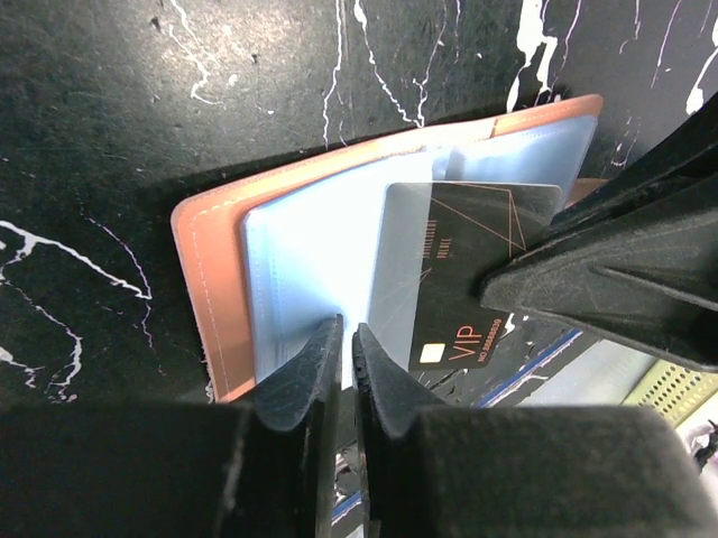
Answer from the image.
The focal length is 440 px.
The black VIP card sits on which side of the fingers, left or right?
Right
How far must the jaws travel forward to reach the level of the black VIP card, in mm?
20mm
